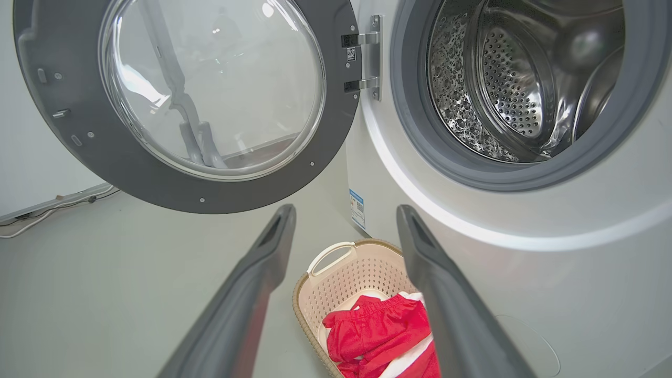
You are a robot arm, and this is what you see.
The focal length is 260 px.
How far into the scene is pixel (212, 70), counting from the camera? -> Maybe 357 mm.
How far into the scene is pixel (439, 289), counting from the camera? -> Maybe 73 mm.
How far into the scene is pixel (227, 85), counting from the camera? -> Maybe 371 mm.
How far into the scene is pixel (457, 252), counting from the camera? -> Maybe 444 mm.
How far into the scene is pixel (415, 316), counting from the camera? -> Maybe 455 mm.
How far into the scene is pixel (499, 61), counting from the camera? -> Maybe 623 mm.
